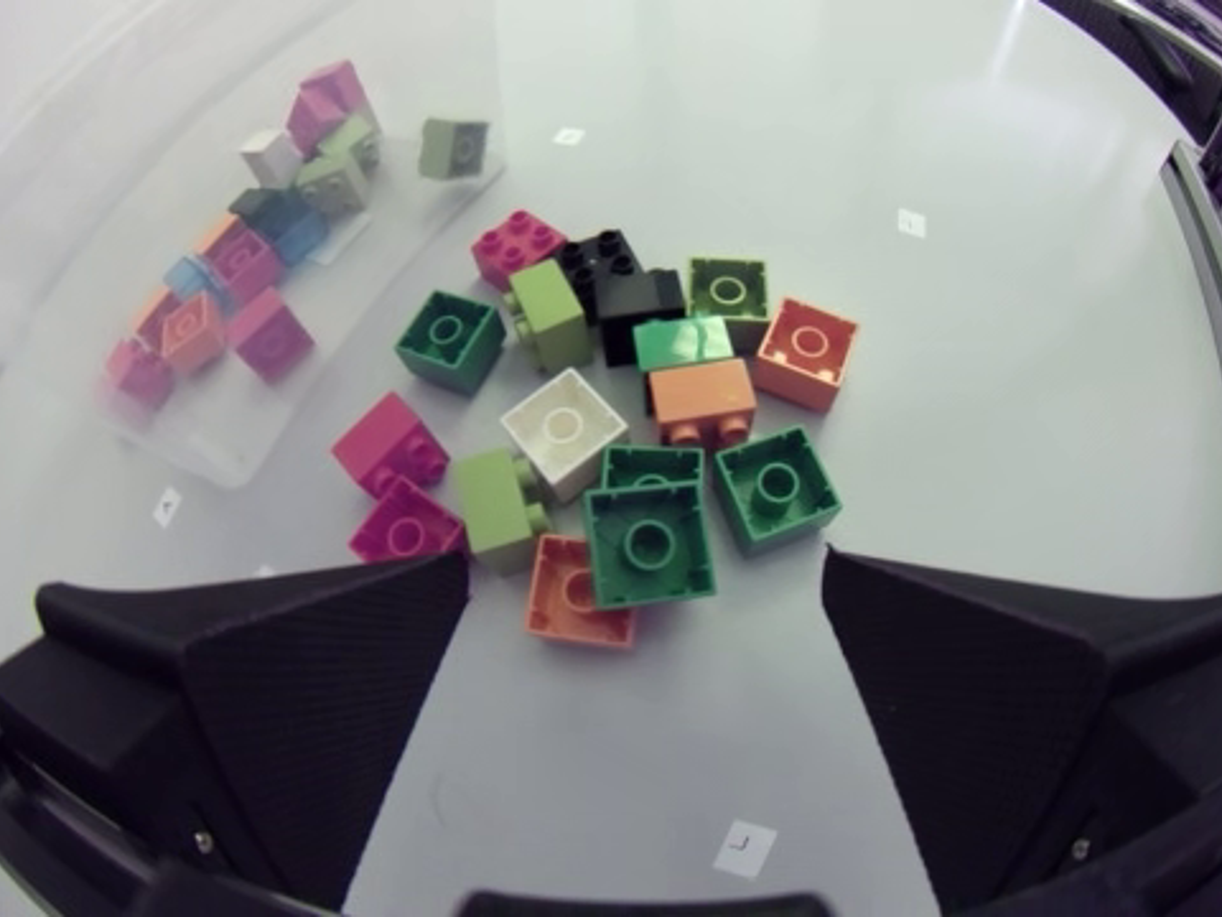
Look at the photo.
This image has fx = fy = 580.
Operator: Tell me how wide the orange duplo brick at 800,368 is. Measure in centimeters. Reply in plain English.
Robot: The real width of the orange duplo brick at 800,368 is roughly 3.2 centimeters.
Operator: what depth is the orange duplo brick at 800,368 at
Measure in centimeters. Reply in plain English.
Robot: The z-distance from the camera to the orange duplo brick at 800,368 is 19.5 centimeters.
